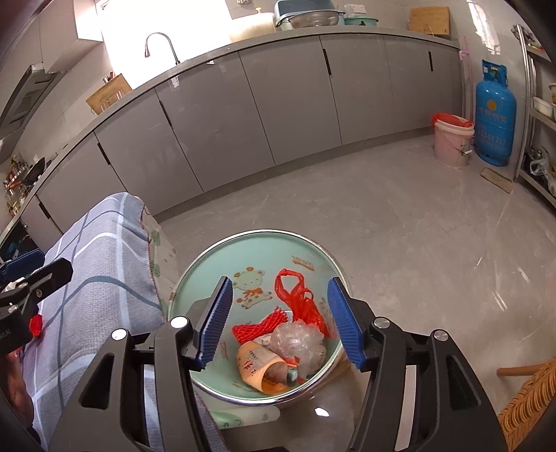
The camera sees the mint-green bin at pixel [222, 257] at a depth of 0.304 m.
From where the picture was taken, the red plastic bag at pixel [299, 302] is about 0.327 m away.
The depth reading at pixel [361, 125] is 1.071 m.
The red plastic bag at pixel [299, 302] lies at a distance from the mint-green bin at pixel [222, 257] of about 0.139 m.
